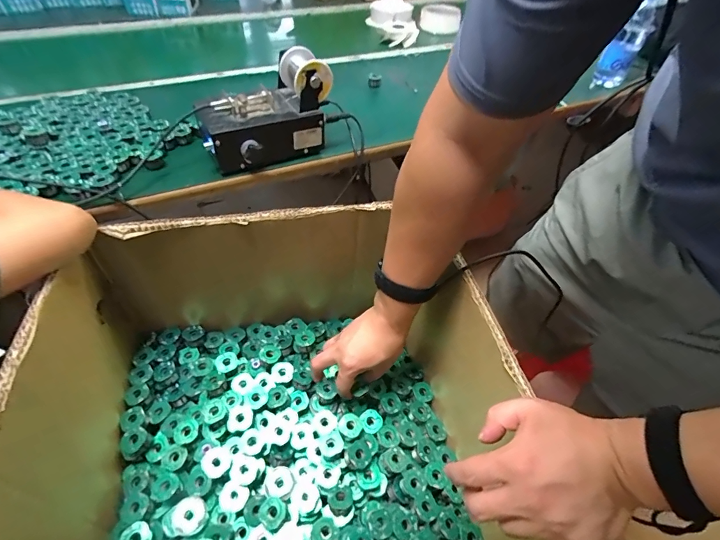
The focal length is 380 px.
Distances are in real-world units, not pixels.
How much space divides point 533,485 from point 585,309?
347mm

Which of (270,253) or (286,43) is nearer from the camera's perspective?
(270,253)

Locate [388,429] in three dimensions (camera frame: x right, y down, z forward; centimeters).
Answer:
(4.0, 22.4, 53.4)

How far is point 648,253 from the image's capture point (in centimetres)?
43.0

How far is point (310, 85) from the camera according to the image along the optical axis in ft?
1.935

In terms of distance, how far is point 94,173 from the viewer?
1.836 feet

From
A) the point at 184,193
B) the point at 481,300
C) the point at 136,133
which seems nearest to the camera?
the point at 481,300

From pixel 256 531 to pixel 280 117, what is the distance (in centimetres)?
57.0

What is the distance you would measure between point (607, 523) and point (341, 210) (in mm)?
398

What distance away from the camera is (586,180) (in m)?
0.543

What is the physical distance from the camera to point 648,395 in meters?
0.448

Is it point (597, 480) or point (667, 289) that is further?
point (667, 289)

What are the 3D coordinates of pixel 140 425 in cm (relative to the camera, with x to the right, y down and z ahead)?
(-29.1, 20.6, 50.2)

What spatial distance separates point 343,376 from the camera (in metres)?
0.494

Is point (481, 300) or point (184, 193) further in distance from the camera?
point (184, 193)

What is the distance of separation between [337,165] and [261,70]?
39.1 centimetres

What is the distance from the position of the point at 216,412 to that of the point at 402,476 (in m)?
0.265

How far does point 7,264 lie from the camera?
349 mm

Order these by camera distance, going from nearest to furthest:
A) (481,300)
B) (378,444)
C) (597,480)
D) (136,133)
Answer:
(597,480) < (481,300) < (378,444) < (136,133)

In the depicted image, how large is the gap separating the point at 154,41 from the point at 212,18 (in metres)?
0.212

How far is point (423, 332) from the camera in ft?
1.954

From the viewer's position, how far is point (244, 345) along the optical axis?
61.5 centimetres

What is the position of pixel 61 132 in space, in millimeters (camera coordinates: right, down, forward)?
(-496, -229, 631)
